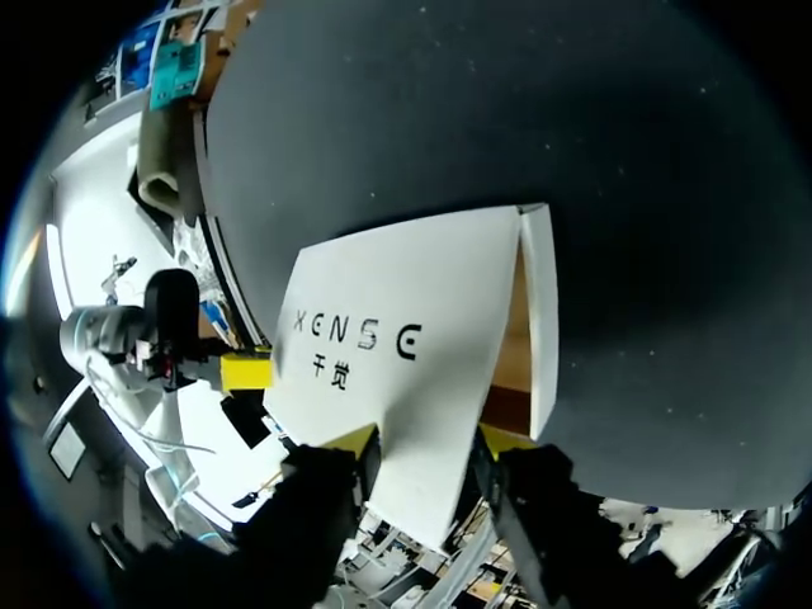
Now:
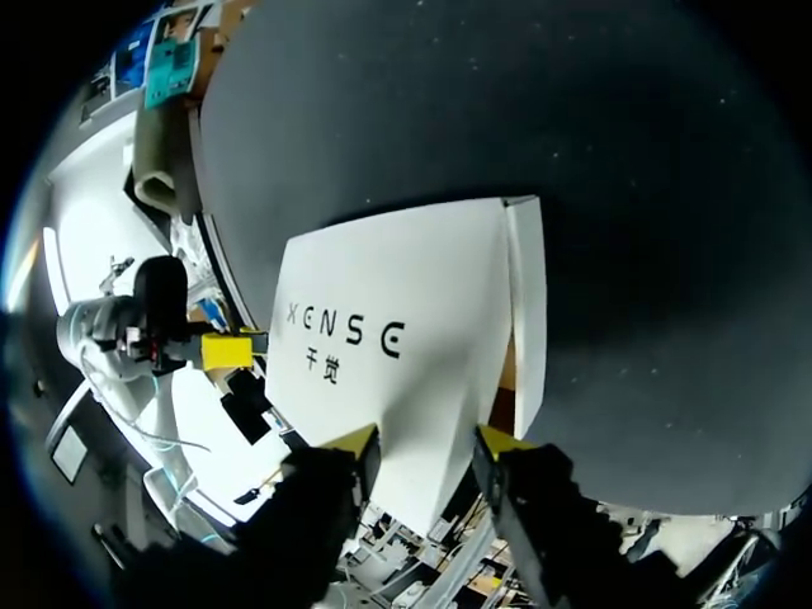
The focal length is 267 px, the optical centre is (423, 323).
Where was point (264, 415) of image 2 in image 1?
[264, 419]
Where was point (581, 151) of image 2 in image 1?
[587, 159]
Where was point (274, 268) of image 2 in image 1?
[281, 274]
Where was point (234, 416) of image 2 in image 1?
[233, 420]
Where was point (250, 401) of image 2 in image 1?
[250, 405]
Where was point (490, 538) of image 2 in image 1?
[490, 543]
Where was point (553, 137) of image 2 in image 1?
[560, 145]
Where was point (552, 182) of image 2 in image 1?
[558, 188]
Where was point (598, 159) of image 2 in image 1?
[602, 166]
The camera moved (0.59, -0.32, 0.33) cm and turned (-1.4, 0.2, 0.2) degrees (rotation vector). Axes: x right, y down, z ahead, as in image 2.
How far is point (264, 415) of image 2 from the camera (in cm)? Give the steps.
Same point in image 1: (264, 419)
Lens distortion: too large to triangulate
Depth: about 264.4 cm
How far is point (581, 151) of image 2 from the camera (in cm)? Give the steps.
Same point in image 1: (587, 159)
Lens distortion: too large to triangulate
Depth: about 8.6 cm
